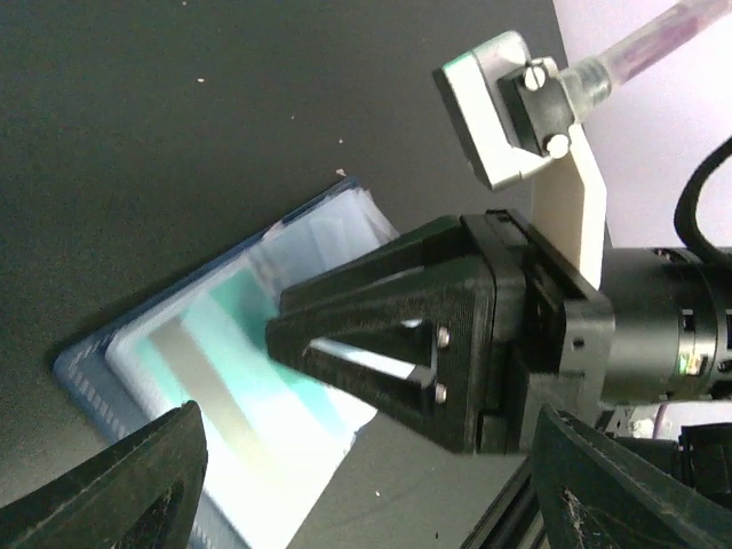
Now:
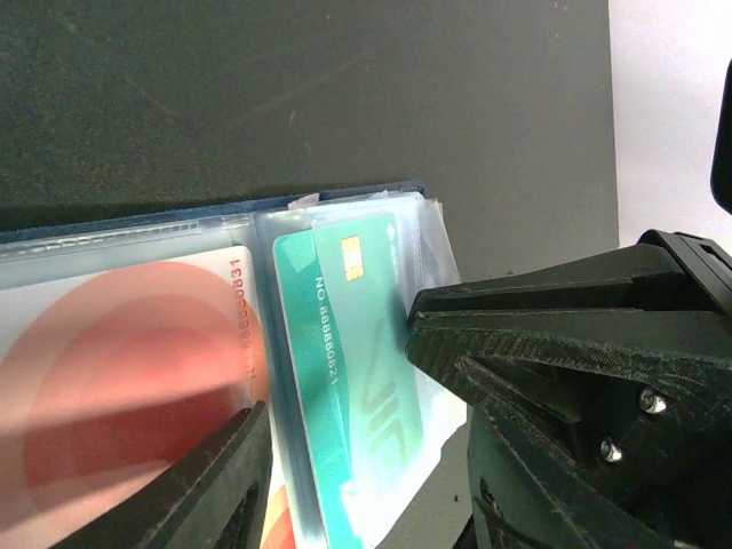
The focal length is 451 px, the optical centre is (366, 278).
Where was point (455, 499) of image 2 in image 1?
[437, 536]
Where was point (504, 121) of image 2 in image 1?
hidden
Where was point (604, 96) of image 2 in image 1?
hidden
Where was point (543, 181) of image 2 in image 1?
hidden
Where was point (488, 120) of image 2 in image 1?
hidden
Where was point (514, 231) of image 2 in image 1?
hidden
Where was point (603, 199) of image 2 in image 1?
hidden
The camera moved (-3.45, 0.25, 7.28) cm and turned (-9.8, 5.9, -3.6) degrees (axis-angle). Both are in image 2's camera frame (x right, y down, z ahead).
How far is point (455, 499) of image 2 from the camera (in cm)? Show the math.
In image 1: (437, 536)
Lens distortion: small
Without the rotation = (437, 536) rotated by (9.8, -5.9, 3.6) degrees = (374, 442)
Shift in x = 374 − 455 = -81 px
Pixels from centre = 374 − 366 = 8 px
Depth = (focal length × move right − pixels from centre × move ahead) ÷ shift = (451 × (-3.45) − 8 × 7.28) ÷ (-81) = (-1555.95 − 58.24) ÷ (-81) = -1614.19 ÷ (-81) = 19.9 cm
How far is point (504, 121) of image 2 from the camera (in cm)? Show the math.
In image 1: hidden, so can't triangulate
Depth by eye ≈ 24.3 cm
